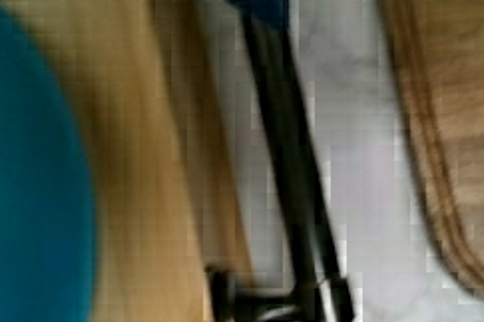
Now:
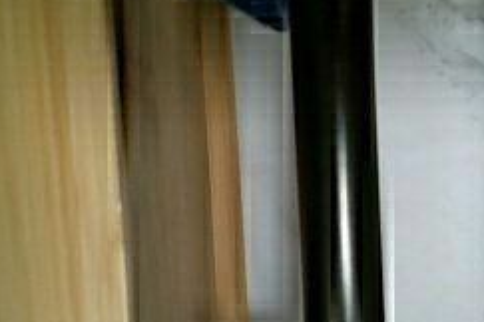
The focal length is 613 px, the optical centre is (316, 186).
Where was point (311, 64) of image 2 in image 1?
[265, 84]
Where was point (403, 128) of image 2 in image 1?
[338, 138]
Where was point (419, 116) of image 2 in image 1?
[347, 129]
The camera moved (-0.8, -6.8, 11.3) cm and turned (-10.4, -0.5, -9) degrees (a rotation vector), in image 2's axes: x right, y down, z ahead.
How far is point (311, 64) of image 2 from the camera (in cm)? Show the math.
Same point in image 1: (265, 84)
Lens distortion: small
Without the rotation = (265, 84) rotated by (10.4, 0.5, 9) degrees = (294, -42)
Parallax in y = -42 - 64 = -106 px
Pixels from centre = -42 - 186 = -228 px
Depth = (focal length * move down - pixels from centre * move ahead) / parallax = (613 * (-6.8) - (-228) * 11.3) / (-106) = (-4168.4 - (-2576.4)) / (-106) = -1592 / (-106) = 15.0 cm
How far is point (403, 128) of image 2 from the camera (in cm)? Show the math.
Same point in image 1: (338, 138)
Lens distortion: small
Without the rotation = (338, 138) rotated by (10.4, 0.5, 9) degrees = (361, 28)
Parallax in y = 28 - 128 = -100 px
Pixels from centre = 28 - 186 = -158 px
Depth = (focal length * move down - pixels from centre * move ahead) / parallax = (613 * (-6.8) - (-158) * 11.3) / (-100) = (-4168.4 - (-1785.4)) / (-100) = -2383 / (-100) = 23.8 cm
